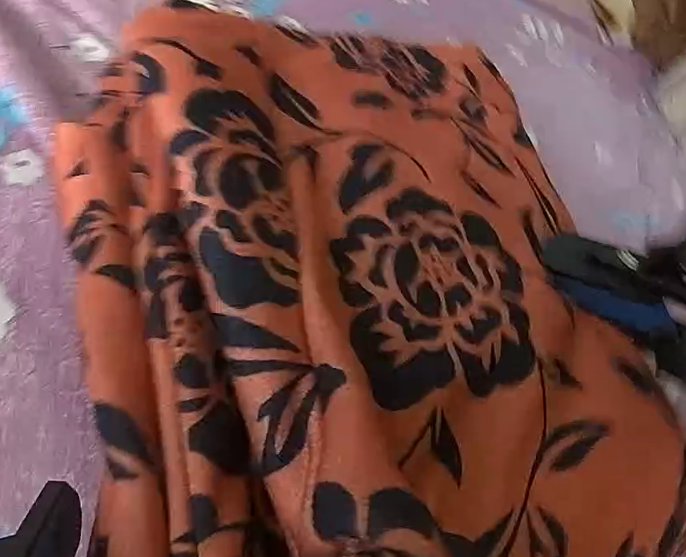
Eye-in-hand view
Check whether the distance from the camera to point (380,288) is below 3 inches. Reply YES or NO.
NO

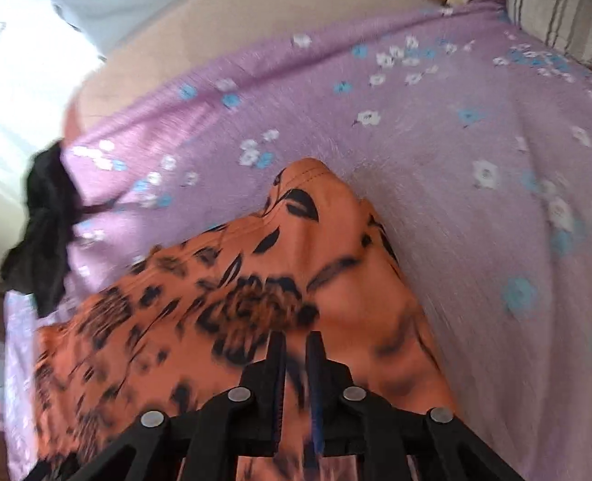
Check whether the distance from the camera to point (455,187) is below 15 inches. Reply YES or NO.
YES

